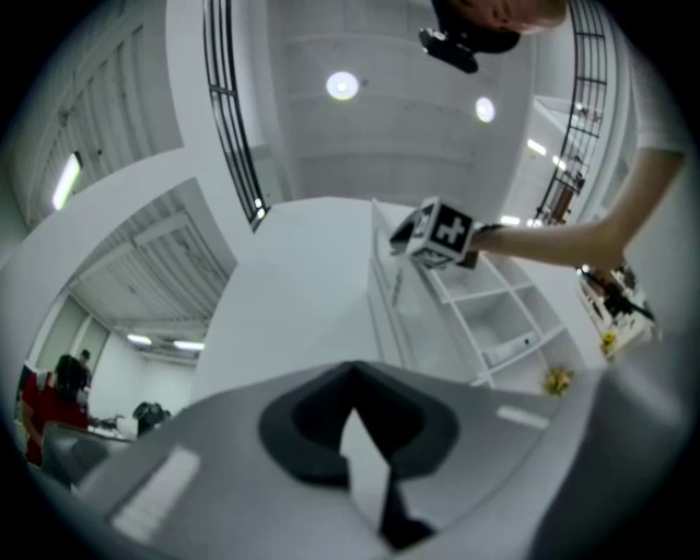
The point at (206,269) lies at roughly one hundred fifty centimetres from the camera.
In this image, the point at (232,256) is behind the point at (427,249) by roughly ninety-nine centimetres.
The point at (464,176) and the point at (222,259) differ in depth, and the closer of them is the point at (222,259).
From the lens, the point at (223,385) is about sixty centimetres away.
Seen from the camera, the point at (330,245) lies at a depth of one hundred thirty-six centimetres.
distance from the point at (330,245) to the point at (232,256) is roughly eighty-four centimetres
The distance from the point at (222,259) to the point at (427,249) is one hundred fifty-seven centimetres.
